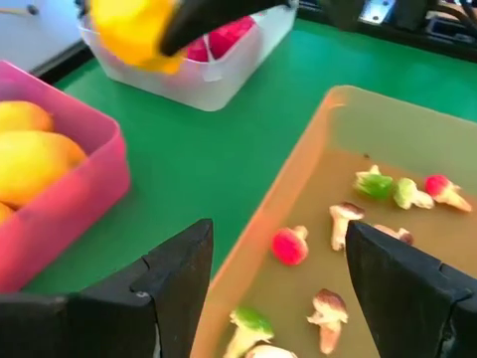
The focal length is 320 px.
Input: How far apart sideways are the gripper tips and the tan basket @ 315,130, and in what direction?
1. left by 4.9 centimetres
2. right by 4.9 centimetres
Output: 2
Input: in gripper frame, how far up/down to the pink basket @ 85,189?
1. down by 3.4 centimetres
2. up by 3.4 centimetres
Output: 1
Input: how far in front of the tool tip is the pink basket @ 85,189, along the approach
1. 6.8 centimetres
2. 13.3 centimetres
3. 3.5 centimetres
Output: 2
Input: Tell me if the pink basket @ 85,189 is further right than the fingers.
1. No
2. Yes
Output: 1
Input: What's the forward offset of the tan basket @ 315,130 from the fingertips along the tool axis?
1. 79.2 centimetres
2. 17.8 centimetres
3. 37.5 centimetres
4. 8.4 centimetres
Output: 2
